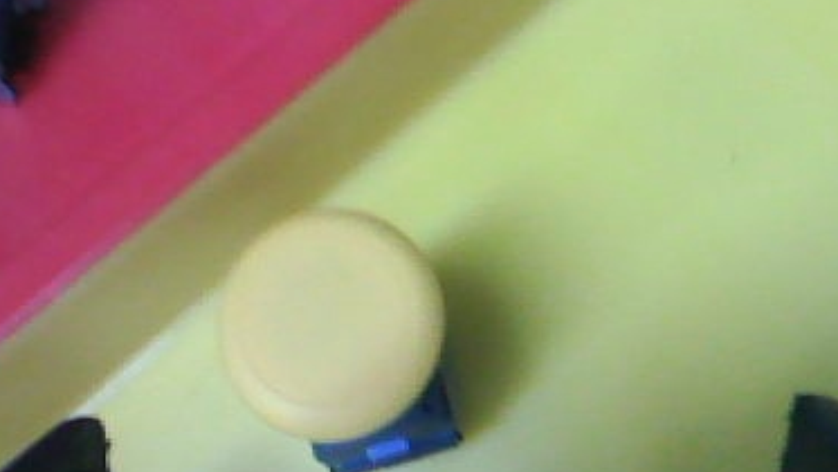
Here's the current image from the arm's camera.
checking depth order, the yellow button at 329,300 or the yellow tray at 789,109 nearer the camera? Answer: The yellow button.
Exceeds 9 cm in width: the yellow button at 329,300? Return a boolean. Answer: False
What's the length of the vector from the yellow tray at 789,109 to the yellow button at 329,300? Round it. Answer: 13 cm.
